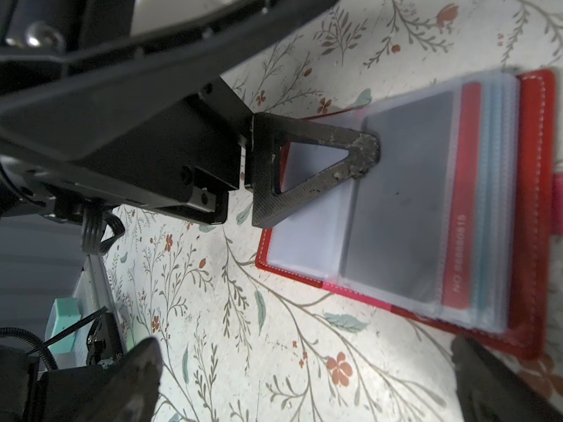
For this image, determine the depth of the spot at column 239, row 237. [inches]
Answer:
9.8 inches.
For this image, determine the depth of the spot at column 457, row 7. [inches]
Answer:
5.6 inches.
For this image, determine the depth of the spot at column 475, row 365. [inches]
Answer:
3.4 inches.
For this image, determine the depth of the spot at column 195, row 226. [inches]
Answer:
12.1 inches.
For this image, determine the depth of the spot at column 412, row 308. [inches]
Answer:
4.8 inches.
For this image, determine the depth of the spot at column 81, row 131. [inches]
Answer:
2.8 inches.
